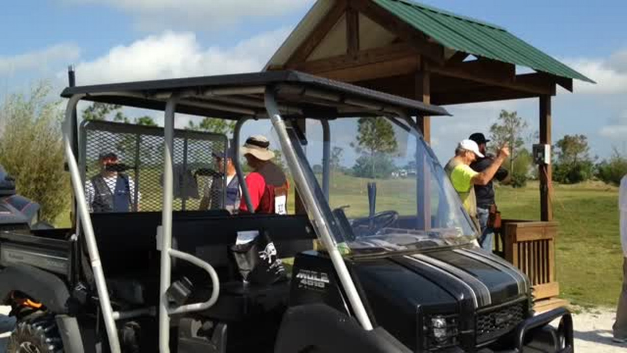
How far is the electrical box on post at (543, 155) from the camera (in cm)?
910.9
